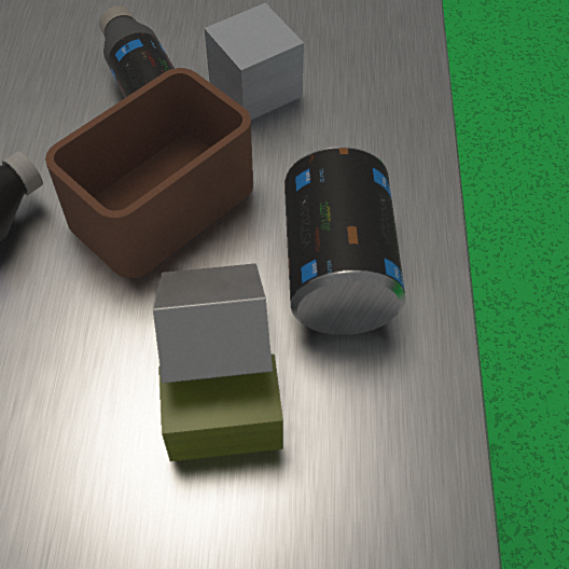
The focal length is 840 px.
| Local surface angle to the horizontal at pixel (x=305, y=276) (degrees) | 49 |
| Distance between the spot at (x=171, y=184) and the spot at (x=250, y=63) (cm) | 14.0 |
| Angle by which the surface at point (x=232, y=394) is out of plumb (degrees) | 90 |
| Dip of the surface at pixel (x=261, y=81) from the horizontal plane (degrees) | 90 |
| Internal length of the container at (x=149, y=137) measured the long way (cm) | 12.0 |
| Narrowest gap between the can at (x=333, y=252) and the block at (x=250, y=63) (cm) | 9.8 |
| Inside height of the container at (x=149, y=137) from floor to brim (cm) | 6.5 |
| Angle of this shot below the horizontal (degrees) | 57 |
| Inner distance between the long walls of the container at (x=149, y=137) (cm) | 7.3 |
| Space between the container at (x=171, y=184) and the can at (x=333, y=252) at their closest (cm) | 3.4 |
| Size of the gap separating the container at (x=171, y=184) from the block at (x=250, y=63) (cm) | 3.5 |
